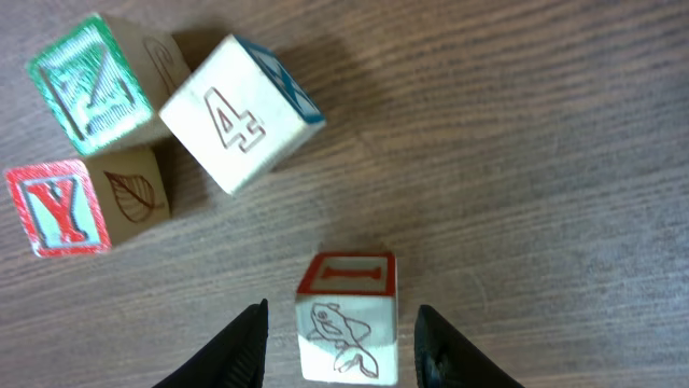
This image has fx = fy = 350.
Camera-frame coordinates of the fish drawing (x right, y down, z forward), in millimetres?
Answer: (-1, 39, 101)
